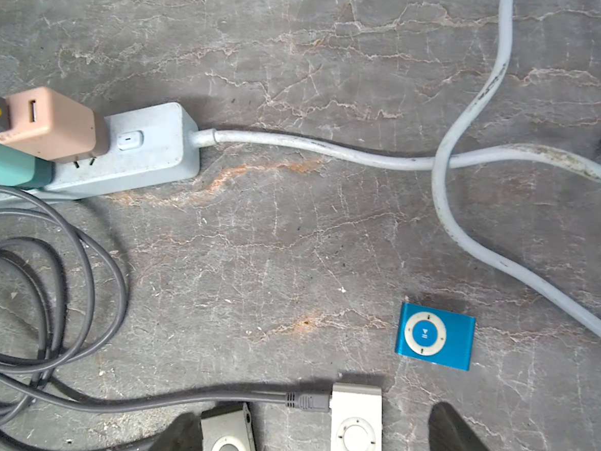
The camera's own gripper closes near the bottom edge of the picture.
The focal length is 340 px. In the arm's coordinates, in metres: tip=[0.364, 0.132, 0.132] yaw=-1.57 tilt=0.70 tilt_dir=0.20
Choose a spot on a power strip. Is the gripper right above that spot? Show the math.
Power strip: pixel (154, 155)
Where the gripper would land: (343, 380)
Error right in the picture ≈ -0.122 m
Error up in the picture ≈ 0.133 m
Picture right, in the arm's axes = (cos(yaw), sin(yaw)) = (cos(-1.57), sin(-1.57)) = (0.001, -1.000)
Picture up, in the arm's axes = (-sin(yaw), cos(yaw)) = (1.000, 0.001)
Move = error right · picture right + error up · picture up = -0.122 · (0.001, -1.000) + 0.133 · (1.000, 0.001) = (0.133, 0.122) m
Target = tip + move = (0.364, 0.132) + (0.133, 0.122) = (0.497, 0.254) m
Length of the move = √(0.133² + 0.122²) = 0.180 m
Lined up (within 0.02 m)? 0.180 ≥ 0.02, so no
